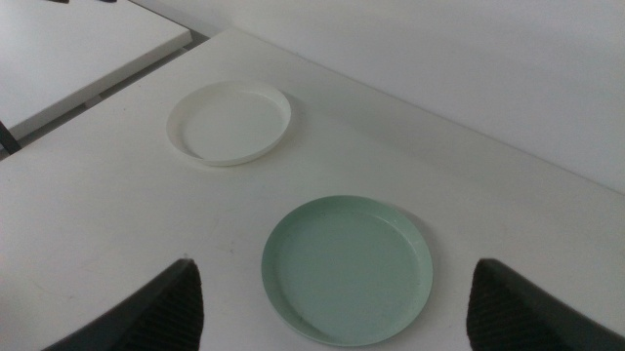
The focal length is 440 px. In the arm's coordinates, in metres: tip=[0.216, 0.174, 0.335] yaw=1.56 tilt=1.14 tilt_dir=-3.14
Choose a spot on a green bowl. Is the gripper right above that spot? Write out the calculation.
Green bowl: pixel (348, 268)
Where the gripper would land: below the image
Error right in the image: about 0.021 m
Error up in the image: about 0.217 m
Image right, in the arm's axes = (cos(yaw), sin(yaw)) = (cos(1.56), sin(1.56)) = (0.011, 1.000)
Image up, in the arm's axes = (-sin(yaw), cos(yaw)) = (-1.000, 0.011)
Move = error right * image right + error up * image up = 0.021 * (0.011, 1.000) + 0.217 * (-1.000, 0.011) = (-0.217, 0.023) m
New position = tip + move = (0.216, 0.174) + (-0.217, 0.023) = (-0.001, 0.197) m
Distance to move = sqrt((-0.217)^2 + 0.023^2) = 0.218 m
Lined up (within 0.02 m)? 0.218 >= 0.02, so no
